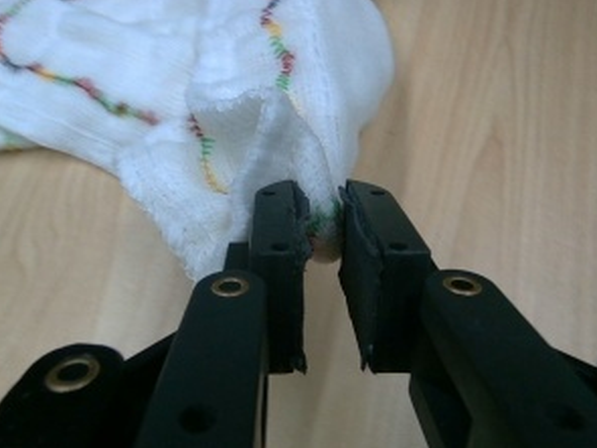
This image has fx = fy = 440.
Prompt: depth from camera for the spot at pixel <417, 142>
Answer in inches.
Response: 6.7 inches

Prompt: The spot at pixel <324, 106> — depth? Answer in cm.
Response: 11.1 centimetres

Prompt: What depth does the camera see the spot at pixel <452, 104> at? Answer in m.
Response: 0.178 metres

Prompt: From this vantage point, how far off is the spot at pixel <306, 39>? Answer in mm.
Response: 128 millimetres

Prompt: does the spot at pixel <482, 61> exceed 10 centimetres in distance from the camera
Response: Yes

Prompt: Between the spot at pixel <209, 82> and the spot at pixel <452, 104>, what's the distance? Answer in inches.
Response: 3.9 inches

